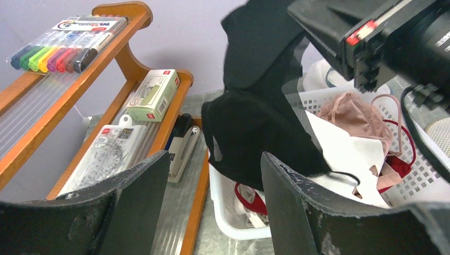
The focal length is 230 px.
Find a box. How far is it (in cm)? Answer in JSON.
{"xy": [147, 105], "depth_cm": 38.4}
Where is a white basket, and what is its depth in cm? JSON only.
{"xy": [424, 187], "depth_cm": 35.1}
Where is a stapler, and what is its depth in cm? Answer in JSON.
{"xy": [184, 135], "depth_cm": 50.5}
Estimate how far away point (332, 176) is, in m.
0.335
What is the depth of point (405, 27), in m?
0.144
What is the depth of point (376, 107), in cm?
44.0
